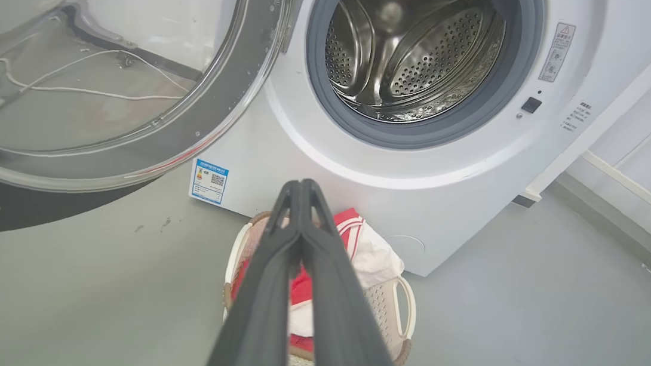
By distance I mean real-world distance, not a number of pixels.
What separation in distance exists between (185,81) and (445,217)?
53.6 centimetres

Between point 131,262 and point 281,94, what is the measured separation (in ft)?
1.382

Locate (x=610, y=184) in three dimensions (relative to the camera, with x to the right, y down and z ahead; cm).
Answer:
(155.7, 1.1, 159.2)

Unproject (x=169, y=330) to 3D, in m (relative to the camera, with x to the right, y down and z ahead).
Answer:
(-0.261, 0.248, 0.483)

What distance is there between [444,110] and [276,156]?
1.055 ft

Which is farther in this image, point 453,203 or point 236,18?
point 453,203

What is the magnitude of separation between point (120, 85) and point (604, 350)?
1272mm

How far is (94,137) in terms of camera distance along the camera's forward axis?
0.266 metres

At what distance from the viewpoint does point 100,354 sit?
0.424 m

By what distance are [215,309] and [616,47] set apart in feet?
2.466

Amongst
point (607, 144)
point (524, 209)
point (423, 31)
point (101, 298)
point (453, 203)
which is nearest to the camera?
point (101, 298)

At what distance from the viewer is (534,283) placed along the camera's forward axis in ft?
3.078

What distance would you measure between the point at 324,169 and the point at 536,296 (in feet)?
2.631

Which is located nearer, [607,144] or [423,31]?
[423,31]

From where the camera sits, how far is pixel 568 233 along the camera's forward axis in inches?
49.93

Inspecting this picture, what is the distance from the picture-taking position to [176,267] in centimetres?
56.2

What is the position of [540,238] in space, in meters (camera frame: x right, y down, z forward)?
(0.832, 0.216, 1.157)

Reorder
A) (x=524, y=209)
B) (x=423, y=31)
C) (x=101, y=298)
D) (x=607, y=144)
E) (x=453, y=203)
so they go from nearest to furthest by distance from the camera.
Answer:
1. (x=101, y=298)
2. (x=453, y=203)
3. (x=423, y=31)
4. (x=524, y=209)
5. (x=607, y=144)

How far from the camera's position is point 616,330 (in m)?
0.917

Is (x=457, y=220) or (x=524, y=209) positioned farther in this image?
(x=524, y=209)

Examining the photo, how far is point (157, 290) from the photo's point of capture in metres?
0.520

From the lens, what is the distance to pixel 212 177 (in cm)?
60.8

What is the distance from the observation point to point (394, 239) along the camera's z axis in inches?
26.48
